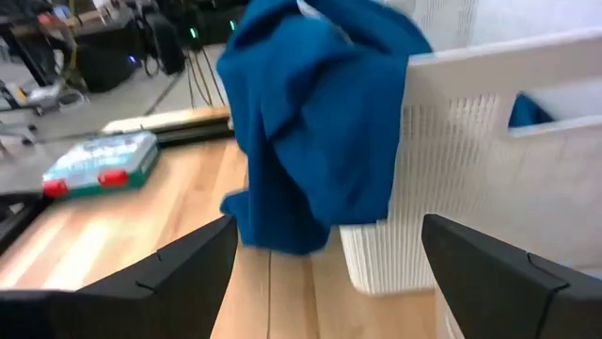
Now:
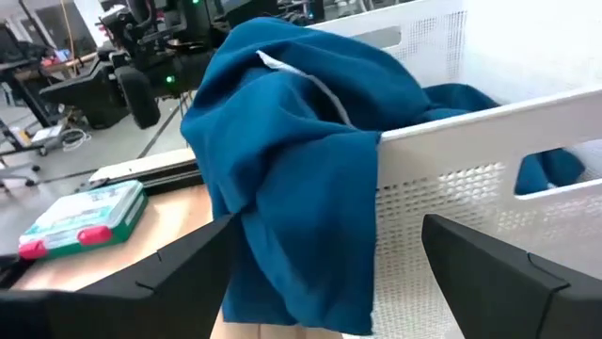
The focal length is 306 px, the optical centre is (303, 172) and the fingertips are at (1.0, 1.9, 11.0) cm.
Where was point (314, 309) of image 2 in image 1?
[341, 204]
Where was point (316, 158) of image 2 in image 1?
[357, 76]
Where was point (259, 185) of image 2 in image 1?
[304, 100]
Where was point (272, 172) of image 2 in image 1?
[318, 87]
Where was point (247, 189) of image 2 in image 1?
[295, 101]
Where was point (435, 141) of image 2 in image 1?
[449, 71]
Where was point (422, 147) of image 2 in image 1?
[437, 75]
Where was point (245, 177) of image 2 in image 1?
[296, 88]
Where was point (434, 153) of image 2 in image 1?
[446, 81]
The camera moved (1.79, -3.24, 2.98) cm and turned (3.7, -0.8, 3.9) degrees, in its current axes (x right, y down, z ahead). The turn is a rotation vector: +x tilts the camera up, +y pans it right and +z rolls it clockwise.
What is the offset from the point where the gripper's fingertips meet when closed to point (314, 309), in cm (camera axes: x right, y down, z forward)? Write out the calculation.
In image 1: (341, 204)
Lens distortion: small
With the camera's turn undone = (341, 204) rotated by (-3.7, 0.8, -3.9) degrees = (348, 221)
Parallax in y = 221 - 309 = -88 px
Pixels from centre = 221 - 172 = 49 px
Depth = (focal length * move down - pixels from centre * move ahead) / parallax = (306 * (-3.24) - 49 * 2.98) / (-88) = (-991.44 - 146.02) / (-88) = -1137.46 / (-88) = 12.9 cm
Right of the camera = (x - centre x) * depth / focal length = (314 - 303) * 12.9 / 306 = 0.5 cm
Down from the camera = (y - centre y) * depth / focal length = (309 - 172) * 12.9 / 306 = 5.8 cm
From the fingertips = (right, down, depth) - fingertips = (0.5, 5.8, 12.9) - (1.0, 1.9, 11.0) = (-0.5, 3.9, 1.9) cm
Between the fingers? no
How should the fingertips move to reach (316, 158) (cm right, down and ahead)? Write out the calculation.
In image 1: (357, 76)
Lens distortion: small
With the camera's turn undone = (357, 76) rotated by (-3.7, 0.8, -3.9) degrees = (354, 94)
Parallax in y = 94 - 158 = -64 px
Pixels from centre = 94 - 172 = -78 px
Depth = (focal length * move down - pixels from centre * move ahead) / parallax = (306 * (-3.24) - (-78) * 2.98) / (-64) = (-991.44 - (-232.44)) / (-64) = -759 / (-64) = 11.9 cm
Right of the camera = (x - centre x) * depth / focal length = (316 - 303) * 11.9 / 306 = 0.5 cm
Down from the camera = (y - centre y) * depth / focal length = (158 - 172) * 11.9 / 306 = -0.5 cm
From the fingertips = (right, down, depth) - fingertips = (0.5, -0.5, 11.9) - (1.0, 1.9, 11.0) = (-0.5, -2.4, 0.9) cm
Between the fingers? no
